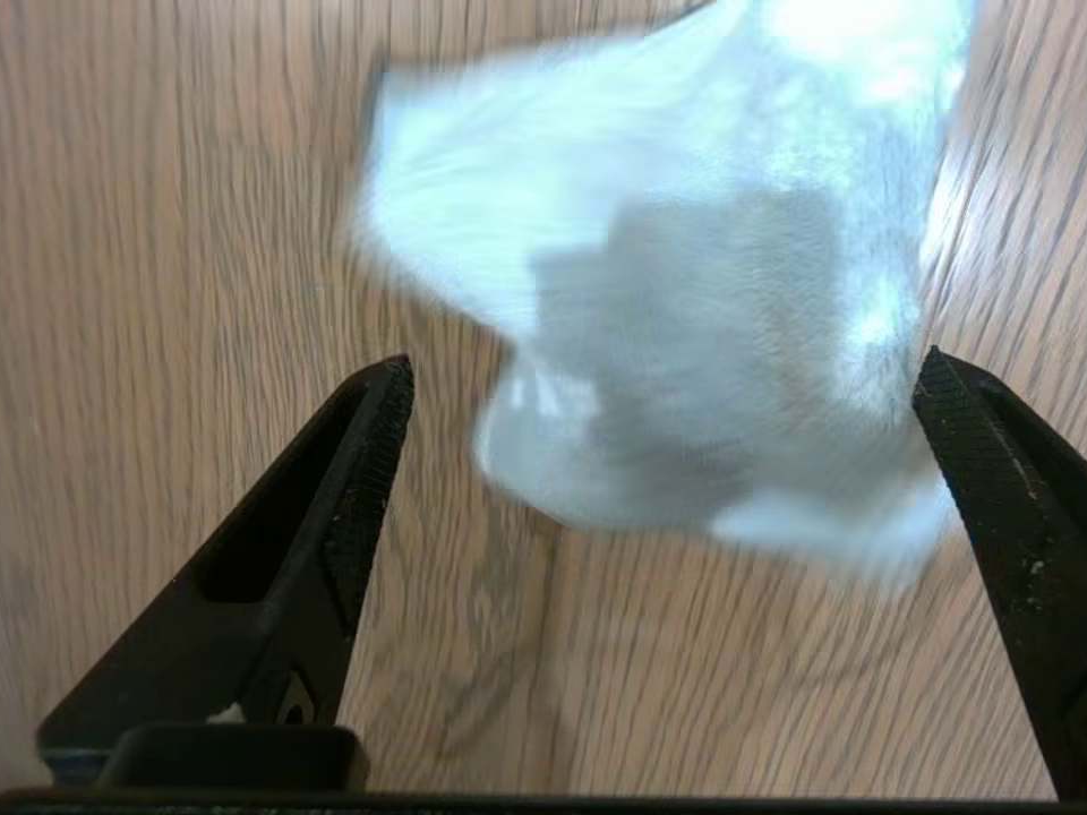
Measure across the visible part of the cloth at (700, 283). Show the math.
Physical size ≈ 18.0 cm
Opposite edges: (388, 269), (919, 293)
Size in the image = √((919 - 388)² + (293 - 269)²) = 532 px
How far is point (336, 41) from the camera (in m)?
0.234
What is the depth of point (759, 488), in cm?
25.2
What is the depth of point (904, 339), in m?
0.231
